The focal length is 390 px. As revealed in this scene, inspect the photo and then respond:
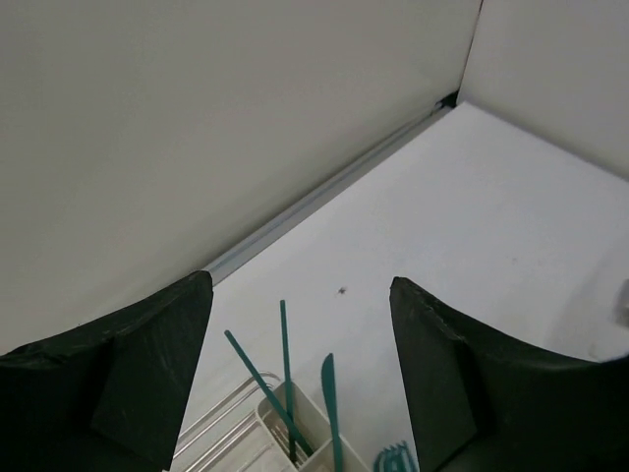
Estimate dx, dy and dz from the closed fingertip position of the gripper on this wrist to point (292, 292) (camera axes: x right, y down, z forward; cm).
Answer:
(-2.8, 6.6, 45.0)

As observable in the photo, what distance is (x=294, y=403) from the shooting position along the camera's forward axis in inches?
13.99

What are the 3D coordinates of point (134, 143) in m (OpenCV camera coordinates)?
(-0.201, -0.108, 0.428)

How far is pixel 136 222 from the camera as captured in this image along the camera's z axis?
501mm

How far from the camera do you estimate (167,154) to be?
46.8 centimetres

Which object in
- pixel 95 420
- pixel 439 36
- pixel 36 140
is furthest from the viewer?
pixel 439 36

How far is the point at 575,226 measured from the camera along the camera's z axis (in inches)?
25.23

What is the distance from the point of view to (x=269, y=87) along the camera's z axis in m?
0.511

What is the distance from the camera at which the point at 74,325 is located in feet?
1.748

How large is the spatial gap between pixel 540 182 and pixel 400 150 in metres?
0.262

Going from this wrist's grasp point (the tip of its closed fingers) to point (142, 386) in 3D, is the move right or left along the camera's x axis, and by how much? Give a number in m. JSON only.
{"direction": "left", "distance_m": 0.036}

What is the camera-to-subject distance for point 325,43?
1.738ft

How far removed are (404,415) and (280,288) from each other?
0.825 ft

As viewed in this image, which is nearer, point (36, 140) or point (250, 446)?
point (36, 140)

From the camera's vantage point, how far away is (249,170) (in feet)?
1.921

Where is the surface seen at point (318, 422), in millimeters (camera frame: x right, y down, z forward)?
(4, 160, 337)

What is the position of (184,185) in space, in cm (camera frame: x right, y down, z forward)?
(-17.4, -7.2, 51.6)

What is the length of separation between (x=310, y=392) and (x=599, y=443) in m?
0.500

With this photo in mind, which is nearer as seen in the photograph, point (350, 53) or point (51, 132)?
point (51, 132)

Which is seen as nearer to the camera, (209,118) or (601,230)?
(209,118)

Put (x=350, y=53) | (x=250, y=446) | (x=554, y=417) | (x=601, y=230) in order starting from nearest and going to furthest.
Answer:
(x=554, y=417)
(x=250, y=446)
(x=350, y=53)
(x=601, y=230)

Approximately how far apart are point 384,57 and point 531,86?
0.319 meters

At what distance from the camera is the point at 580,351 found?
1.709ft

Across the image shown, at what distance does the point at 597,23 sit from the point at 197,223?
698 mm

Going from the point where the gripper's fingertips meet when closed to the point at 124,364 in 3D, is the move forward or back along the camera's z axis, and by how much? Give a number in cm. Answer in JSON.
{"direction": "back", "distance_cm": 6.6}

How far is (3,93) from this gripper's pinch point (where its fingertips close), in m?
0.336

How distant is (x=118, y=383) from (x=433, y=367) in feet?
0.237
